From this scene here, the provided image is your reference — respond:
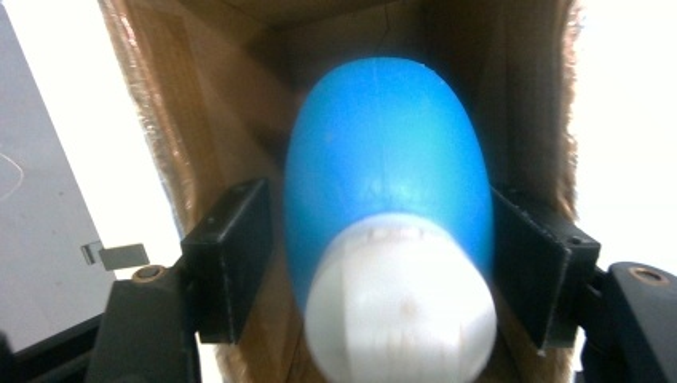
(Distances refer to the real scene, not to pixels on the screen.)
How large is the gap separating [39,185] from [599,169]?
53.40 inches

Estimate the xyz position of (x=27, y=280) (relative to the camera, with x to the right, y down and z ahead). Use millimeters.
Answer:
(-1037, 294, 1147)

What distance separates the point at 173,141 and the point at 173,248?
0.819 feet

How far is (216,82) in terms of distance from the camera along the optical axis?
11.5 cm

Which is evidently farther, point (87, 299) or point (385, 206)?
point (87, 299)

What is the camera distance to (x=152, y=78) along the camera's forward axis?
0.275 ft

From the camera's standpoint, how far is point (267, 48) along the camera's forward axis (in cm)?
17.8

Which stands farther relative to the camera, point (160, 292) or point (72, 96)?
point (72, 96)

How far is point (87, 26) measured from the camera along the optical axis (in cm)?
25.6

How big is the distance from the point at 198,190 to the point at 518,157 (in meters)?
0.076

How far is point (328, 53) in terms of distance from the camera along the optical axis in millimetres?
221

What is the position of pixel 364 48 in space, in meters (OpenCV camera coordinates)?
(0.016, -0.091, 0.218)

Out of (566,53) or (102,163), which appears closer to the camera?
(566,53)

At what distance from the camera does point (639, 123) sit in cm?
22.3

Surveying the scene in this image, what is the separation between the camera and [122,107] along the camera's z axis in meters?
0.272

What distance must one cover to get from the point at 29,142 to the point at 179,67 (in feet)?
4.123

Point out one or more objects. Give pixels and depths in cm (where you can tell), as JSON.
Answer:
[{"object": "blue bottle", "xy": [387, 192], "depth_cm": 7.1}, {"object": "white cap", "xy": [399, 304]}]

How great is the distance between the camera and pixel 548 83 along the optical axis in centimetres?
7.9
